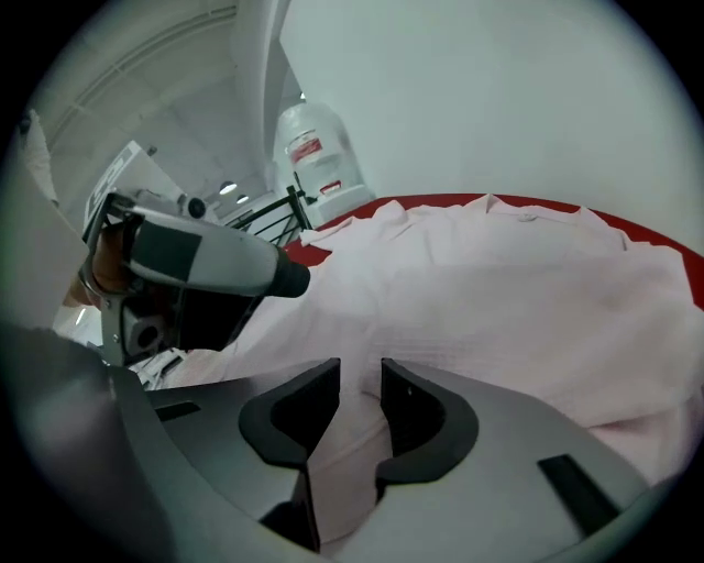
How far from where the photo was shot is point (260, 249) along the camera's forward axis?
2.39 inches

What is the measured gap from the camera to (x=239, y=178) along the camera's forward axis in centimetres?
371.9

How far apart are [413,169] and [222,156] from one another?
492.9 cm

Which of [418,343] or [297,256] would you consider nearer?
[418,343]

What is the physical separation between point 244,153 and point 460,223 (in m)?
5.277

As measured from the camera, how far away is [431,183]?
486 mm

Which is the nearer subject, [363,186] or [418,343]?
[418,343]

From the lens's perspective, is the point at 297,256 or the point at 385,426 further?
the point at 297,256

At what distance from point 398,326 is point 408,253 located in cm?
11.7

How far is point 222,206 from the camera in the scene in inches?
161.88

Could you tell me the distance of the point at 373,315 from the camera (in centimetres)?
15.0

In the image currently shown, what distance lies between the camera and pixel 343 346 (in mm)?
134

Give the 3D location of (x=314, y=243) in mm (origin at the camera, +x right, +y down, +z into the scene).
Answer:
(-126, -101, 454)

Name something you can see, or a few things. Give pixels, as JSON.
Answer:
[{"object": "water jug", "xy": [319, 155]}]

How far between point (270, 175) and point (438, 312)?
5307 millimetres

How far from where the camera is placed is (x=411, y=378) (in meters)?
0.077

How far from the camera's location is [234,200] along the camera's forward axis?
425.1 centimetres

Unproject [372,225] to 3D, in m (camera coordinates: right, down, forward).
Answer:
(0.029, -0.116, 0.351)
